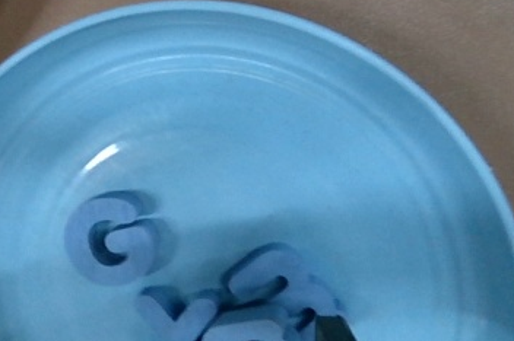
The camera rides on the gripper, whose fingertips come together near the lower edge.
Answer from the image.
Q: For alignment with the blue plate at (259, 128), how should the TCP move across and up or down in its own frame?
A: Right by 3.3 centimeters, up by 5.5 centimeters
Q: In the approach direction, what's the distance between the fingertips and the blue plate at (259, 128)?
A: Roughly 2.0 centimeters
